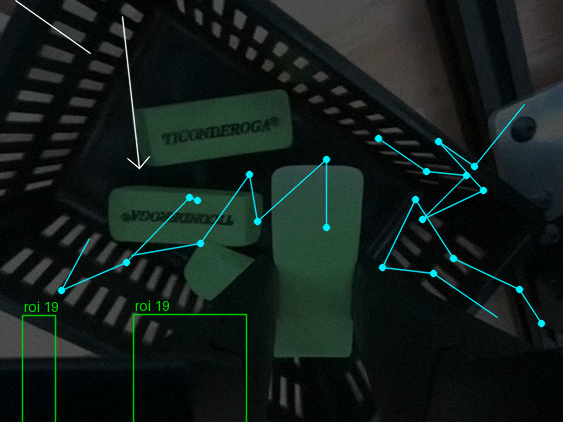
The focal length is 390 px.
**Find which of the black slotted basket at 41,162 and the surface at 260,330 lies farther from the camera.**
The black slotted basket at 41,162

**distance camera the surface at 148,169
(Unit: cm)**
15.8cm

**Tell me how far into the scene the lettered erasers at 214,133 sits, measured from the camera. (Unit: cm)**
14.5cm

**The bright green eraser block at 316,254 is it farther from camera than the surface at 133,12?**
No

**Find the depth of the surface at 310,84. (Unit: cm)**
12.7cm

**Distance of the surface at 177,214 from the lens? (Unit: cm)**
15.4cm

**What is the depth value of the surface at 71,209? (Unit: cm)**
15.5cm

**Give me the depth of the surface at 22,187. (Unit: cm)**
13.2cm

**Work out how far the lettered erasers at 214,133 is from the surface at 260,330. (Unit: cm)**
8.9cm

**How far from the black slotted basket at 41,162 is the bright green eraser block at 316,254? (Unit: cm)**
10.1cm

